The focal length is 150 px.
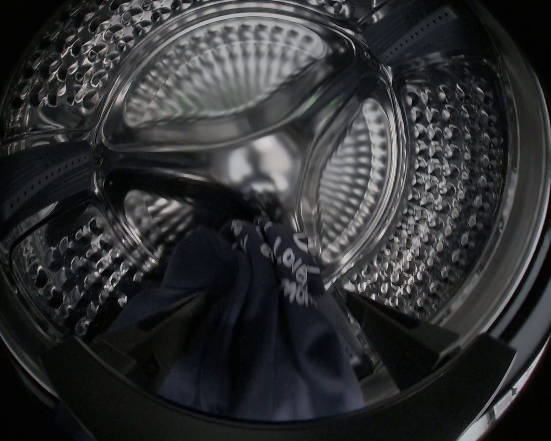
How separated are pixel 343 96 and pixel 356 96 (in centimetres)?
2.3

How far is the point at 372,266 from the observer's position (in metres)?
0.21

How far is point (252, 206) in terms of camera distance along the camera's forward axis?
0.561ft

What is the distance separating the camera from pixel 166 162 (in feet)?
0.45

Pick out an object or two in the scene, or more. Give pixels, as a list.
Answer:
- bunched garment (258, 333)
- drum (447, 171)

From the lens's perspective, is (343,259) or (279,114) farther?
(343,259)

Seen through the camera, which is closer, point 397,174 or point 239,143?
point 239,143

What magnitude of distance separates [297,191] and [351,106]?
0.419ft

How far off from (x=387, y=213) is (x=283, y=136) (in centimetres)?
21.3

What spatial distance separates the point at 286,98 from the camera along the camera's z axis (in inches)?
4.95

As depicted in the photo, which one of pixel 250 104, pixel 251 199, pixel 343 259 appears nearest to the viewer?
pixel 250 104

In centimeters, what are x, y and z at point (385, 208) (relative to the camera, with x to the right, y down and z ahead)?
(18.8, -1.8, 21.8)

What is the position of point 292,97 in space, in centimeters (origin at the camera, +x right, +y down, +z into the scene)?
(1.8, -12.5, 12.6)

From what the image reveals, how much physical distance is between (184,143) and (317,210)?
175mm

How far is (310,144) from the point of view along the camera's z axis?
5.76 inches

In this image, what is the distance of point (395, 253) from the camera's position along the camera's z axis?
0.19 meters

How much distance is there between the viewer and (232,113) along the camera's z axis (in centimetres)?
12.4

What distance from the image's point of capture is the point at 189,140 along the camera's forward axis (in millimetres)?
131
